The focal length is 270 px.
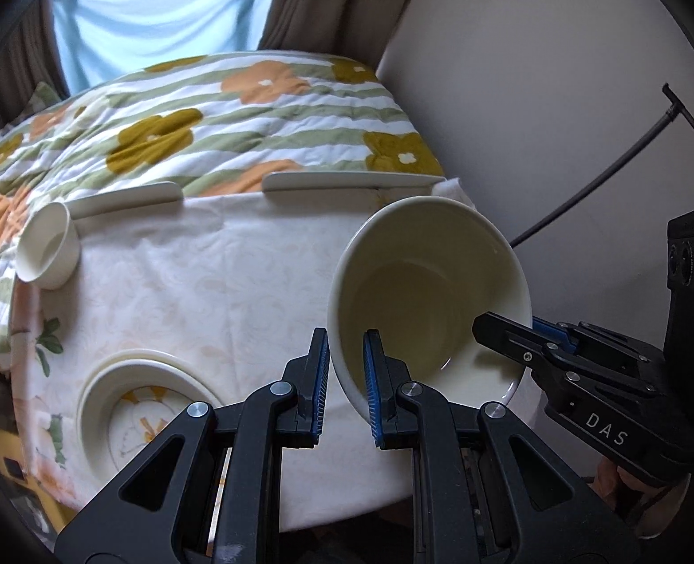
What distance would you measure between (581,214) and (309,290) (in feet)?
2.073

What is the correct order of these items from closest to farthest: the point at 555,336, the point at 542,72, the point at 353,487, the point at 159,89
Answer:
the point at 555,336
the point at 353,487
the point at 542,72
the point at 159,89

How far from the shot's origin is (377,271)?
0.473 feet

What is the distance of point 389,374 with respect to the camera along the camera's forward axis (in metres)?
0.087

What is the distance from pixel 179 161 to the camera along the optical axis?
484 mm

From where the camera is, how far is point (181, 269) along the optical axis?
25.6cm

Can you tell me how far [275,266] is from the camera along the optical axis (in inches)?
11.35

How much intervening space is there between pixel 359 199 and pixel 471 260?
235mm

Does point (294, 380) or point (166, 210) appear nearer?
point (294, 380)

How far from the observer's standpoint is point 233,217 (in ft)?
0.967

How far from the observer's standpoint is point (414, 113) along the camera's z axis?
90.4 centimetres

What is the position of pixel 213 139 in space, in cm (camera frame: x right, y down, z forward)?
(-32.6, -34.0, 54.0)

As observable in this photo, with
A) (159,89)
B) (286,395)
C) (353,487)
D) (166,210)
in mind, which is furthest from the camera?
(159,89)

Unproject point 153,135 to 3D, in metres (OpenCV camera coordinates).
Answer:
(-0.513, -0.377, 0.508)

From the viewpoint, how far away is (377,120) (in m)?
0.736

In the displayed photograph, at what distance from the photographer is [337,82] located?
0.784 meters

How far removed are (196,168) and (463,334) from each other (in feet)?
1.951

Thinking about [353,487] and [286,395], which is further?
[353,487]

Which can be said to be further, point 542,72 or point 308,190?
point 542,72

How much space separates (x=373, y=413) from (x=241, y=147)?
65.7cm

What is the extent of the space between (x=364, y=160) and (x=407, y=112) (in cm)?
52.7

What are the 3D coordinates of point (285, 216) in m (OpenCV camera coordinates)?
(-0.073, -0.078, 0.315)

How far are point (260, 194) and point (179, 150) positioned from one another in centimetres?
41.3
